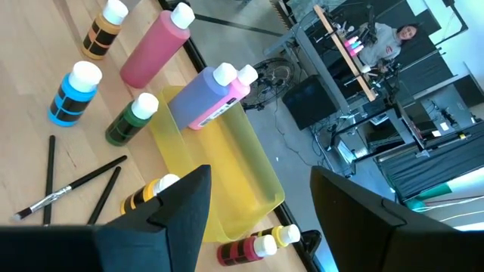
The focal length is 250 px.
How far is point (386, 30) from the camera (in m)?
3.333
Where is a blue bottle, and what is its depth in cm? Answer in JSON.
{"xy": [78, 89], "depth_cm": 26.4}
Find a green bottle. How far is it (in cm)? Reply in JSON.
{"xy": [133, 118], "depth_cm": 30.6}
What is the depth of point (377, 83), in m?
2.909
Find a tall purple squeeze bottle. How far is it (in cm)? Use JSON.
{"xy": [206, 91], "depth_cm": 34.8}
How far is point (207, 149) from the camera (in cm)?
48.0
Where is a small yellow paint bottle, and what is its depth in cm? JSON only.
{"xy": [150, 190], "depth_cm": 27.8}
